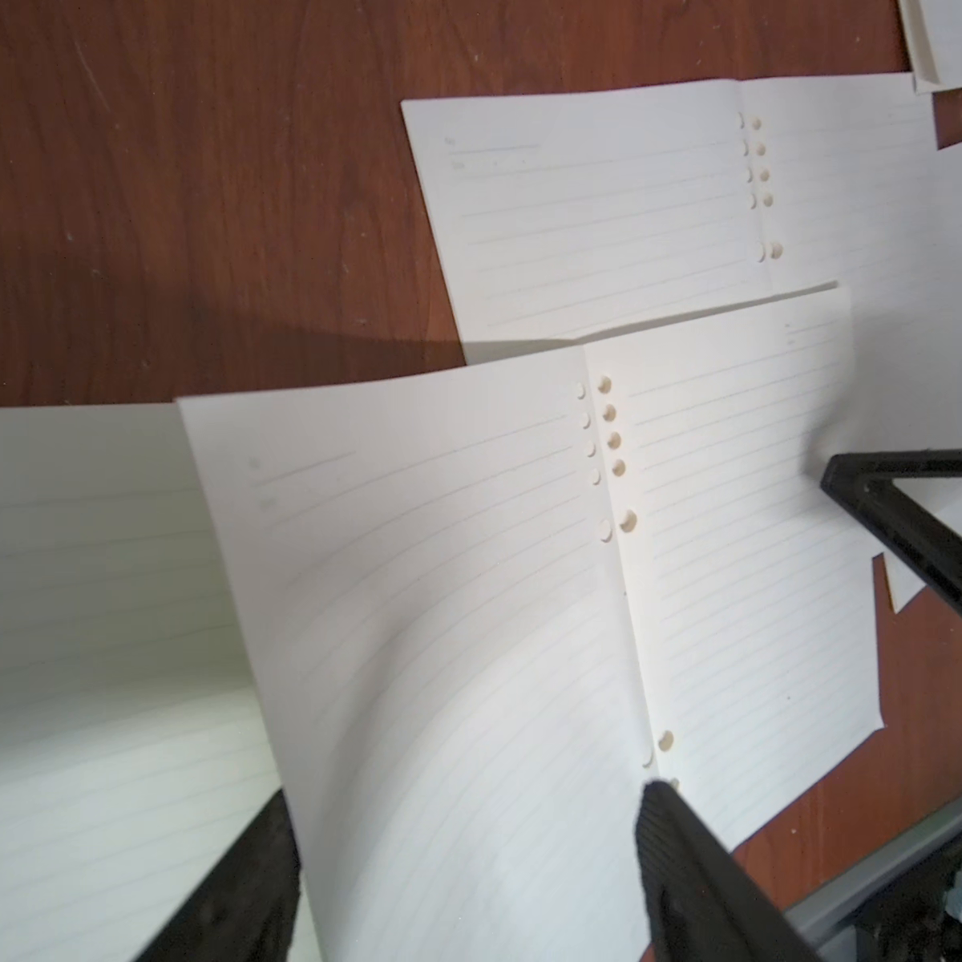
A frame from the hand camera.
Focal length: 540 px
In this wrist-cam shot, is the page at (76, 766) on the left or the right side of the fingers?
left
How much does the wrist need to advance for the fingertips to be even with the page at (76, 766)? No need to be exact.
1 in
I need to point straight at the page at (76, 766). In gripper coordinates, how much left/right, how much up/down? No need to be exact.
left: 4 in, down: 1 in
